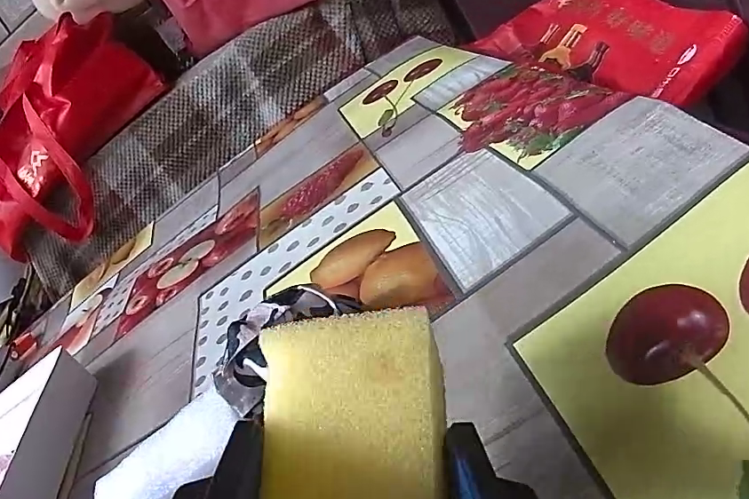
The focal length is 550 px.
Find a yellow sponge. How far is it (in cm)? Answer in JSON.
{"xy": [353, 415], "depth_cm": 11.4}
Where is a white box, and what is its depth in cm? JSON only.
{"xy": [37, 415], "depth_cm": 31.9}
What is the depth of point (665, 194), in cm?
18.4
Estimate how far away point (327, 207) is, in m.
0.369
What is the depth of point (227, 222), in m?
0.491
